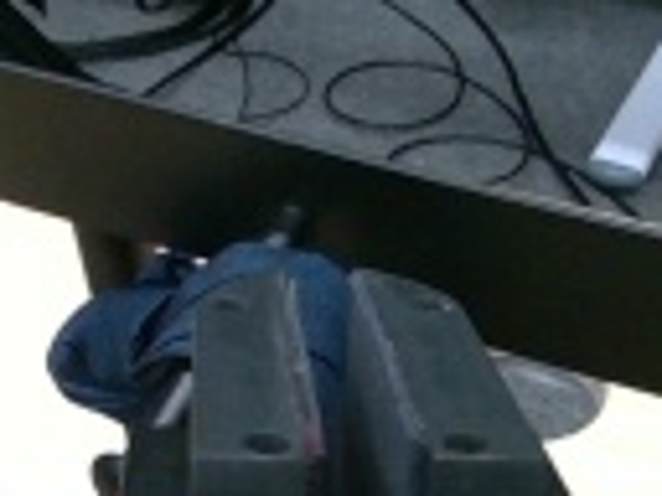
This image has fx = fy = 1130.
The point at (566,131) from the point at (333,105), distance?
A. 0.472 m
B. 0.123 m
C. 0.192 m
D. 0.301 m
D
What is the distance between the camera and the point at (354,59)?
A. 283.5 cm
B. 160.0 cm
B
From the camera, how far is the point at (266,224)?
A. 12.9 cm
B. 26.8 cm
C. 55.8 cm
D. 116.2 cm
A
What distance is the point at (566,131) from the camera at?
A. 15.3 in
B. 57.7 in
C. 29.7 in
B
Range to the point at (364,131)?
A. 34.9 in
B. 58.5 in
B
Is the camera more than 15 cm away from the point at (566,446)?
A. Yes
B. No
A
